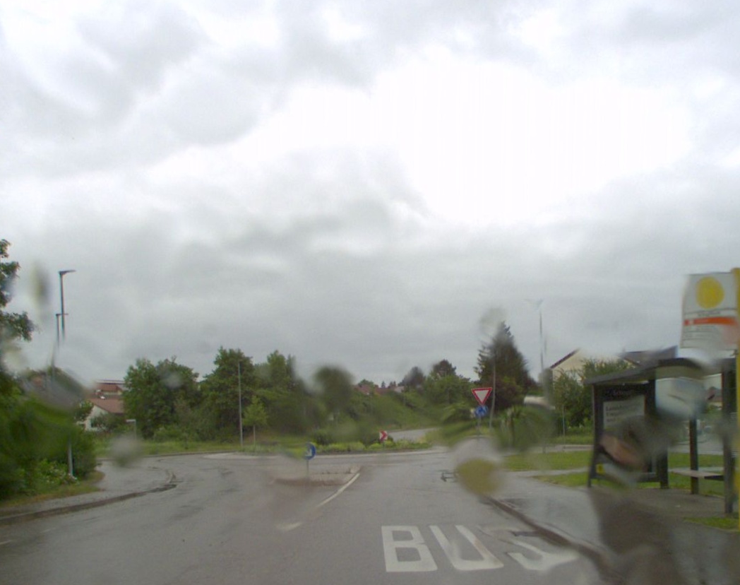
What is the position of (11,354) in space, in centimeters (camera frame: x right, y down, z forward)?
(-1506, 264, 2845)

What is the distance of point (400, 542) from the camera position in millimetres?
9374

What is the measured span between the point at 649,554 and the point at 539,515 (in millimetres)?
4007

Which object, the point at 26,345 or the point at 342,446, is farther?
the point at 342,446

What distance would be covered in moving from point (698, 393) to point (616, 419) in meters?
1.94

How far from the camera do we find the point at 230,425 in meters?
77.5

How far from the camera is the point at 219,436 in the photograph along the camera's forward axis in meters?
75.9

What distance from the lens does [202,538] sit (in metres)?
10.2

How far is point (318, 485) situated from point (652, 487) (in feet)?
33.8

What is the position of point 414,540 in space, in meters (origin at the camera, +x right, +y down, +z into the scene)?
(0.64, 3.61, 9.66)

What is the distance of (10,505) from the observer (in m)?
16.4

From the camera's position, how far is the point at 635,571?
6683mm

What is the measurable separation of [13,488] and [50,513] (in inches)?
118

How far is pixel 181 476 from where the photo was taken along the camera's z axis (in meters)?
30.0

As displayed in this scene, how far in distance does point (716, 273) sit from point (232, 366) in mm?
72318

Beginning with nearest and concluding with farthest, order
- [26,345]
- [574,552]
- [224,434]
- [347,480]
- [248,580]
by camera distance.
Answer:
1. [248,580]
2. [574,552]
3. [347,480]
4. [26,345]
5. [224,434]

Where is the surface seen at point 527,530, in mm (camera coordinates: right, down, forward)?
(2534, 3786, 10568)

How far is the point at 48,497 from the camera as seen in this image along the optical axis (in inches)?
746

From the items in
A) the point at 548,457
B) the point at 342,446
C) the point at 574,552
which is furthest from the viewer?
the point at 342,446

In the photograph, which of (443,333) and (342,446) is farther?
(342,446)

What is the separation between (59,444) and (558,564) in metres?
24.9

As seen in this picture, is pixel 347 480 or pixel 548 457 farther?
pixel 548 457

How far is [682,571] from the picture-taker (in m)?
6.50
